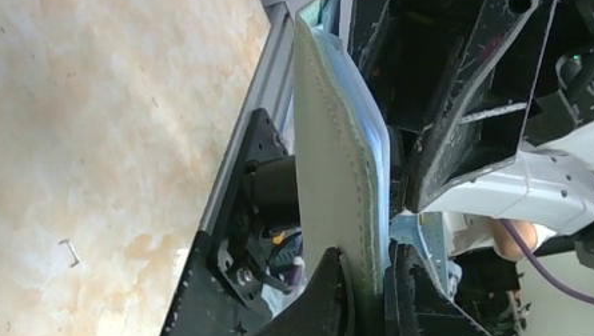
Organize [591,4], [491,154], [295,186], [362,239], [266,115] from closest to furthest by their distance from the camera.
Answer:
[362,239] < [491,154] < [591,4] < [295,186] < [266,115]

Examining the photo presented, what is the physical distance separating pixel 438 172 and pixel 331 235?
2.39 inches

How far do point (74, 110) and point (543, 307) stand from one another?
6.014m

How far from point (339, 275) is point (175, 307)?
279 millimetres

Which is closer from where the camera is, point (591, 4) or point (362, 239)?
point (362, 239)

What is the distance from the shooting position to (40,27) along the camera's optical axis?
1.071ft

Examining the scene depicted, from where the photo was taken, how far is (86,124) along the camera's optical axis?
34.2 centimetres

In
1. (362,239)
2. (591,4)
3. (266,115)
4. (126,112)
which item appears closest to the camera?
(362,239)

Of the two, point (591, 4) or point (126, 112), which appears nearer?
point (591, 4)

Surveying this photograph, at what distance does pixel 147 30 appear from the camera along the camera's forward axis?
0.425 meters

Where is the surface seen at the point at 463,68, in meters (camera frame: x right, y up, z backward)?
(0.056, 0.033, -0.189)

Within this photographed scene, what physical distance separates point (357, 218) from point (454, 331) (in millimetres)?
37

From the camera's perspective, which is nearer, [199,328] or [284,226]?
[199,328]

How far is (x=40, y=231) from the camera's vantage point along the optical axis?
295 millimetres

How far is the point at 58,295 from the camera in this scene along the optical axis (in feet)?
0.972

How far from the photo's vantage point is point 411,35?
0.216 m

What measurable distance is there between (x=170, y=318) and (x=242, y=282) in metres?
0.085

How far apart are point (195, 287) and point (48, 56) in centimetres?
17.4

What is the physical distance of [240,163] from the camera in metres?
0.504

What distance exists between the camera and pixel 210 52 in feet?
1.685

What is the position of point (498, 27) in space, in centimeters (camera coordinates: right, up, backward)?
(7.0, 4.9, -19.2)

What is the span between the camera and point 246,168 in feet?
1.636

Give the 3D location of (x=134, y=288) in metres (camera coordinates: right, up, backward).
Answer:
(-0.093, -0.071, -0.350)
